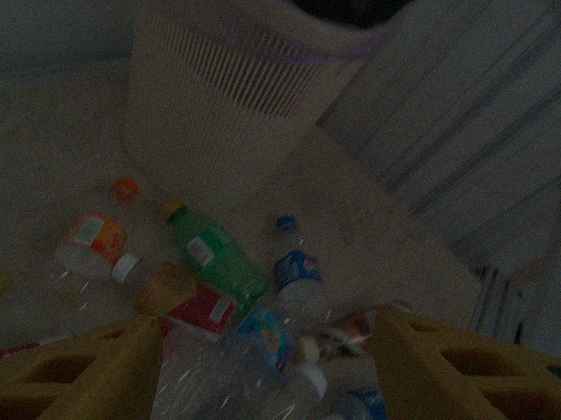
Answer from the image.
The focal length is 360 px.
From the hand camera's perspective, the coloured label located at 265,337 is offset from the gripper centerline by 22 cm down.
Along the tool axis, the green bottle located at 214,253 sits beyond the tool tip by 26 cm.
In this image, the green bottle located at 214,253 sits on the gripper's left.
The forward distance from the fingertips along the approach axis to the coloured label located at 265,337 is 20 cm.
